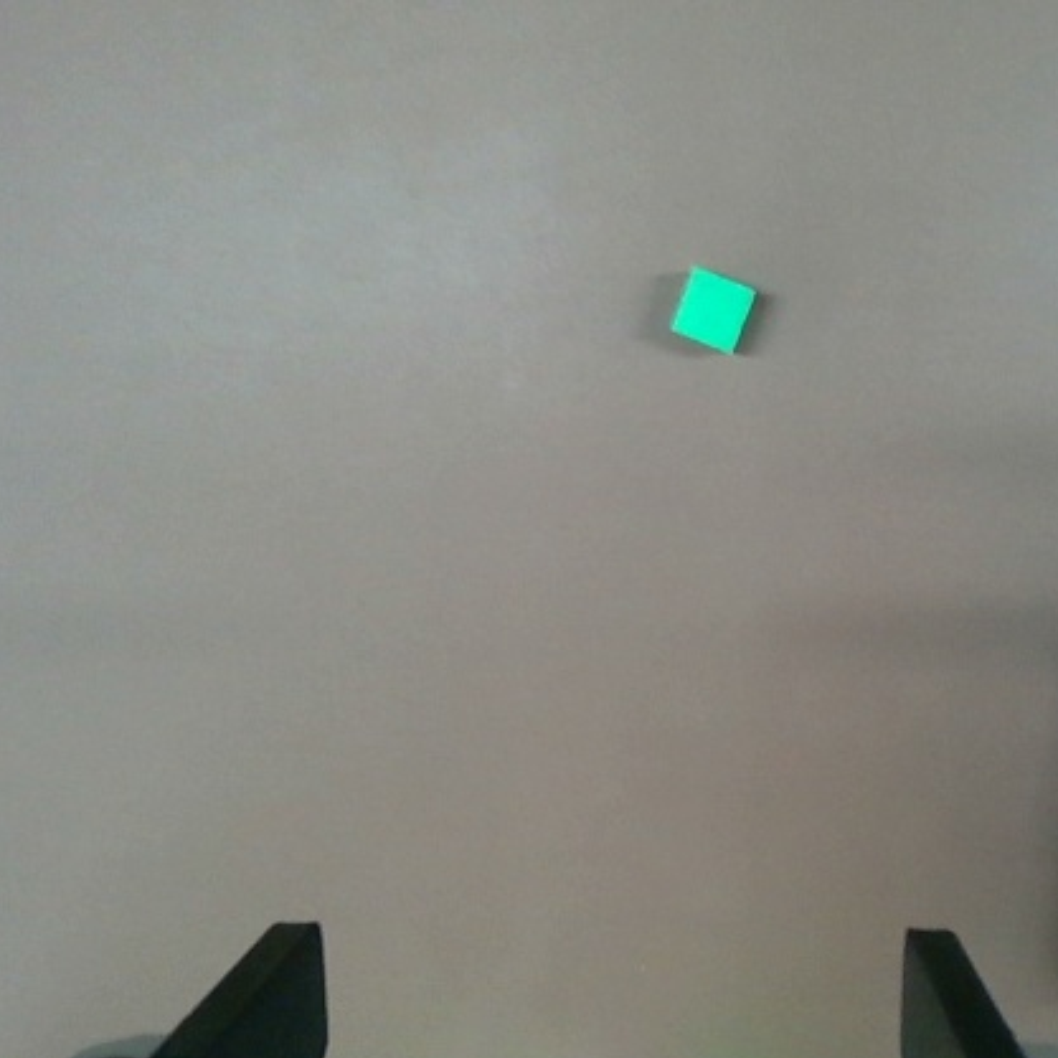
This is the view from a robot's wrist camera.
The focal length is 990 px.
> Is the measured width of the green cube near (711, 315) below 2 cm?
no
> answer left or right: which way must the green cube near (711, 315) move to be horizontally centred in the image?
left
